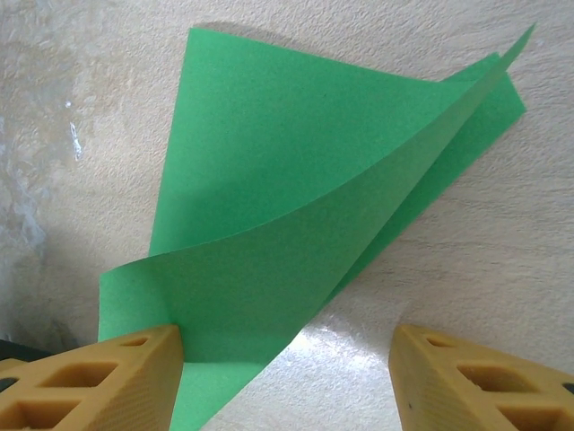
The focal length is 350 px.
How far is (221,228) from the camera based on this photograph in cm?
10.0

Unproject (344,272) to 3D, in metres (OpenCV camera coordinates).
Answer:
(0.015, 0.015, 0.087)

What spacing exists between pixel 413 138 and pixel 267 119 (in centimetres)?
3.6

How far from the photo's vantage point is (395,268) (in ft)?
0.294

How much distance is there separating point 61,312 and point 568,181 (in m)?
0.166

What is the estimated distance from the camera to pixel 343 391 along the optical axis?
10.1 centimetres

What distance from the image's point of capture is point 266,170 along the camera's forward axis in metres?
0.092

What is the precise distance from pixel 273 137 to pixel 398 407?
76 millimetres

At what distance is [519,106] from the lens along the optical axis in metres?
0.074

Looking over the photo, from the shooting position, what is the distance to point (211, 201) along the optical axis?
100mm

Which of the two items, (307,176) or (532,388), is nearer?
(532,388)

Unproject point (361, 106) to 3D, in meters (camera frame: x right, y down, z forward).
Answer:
(0.018, -0.025, 0.082)

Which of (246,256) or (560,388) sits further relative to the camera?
(246,256)

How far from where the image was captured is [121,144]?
112 mm

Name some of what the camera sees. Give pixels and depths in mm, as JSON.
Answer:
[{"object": "green paper sheet", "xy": [270, 180], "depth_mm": 92}]

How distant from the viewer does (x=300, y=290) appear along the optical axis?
90 millimetres

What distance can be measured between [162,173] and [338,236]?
0.058 m

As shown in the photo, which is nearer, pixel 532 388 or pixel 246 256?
pixel 532 388
